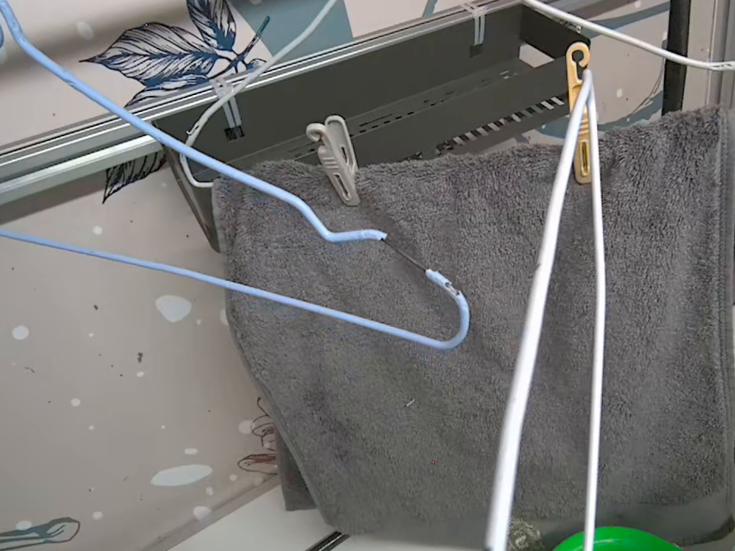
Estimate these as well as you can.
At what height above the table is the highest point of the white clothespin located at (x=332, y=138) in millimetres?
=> 415
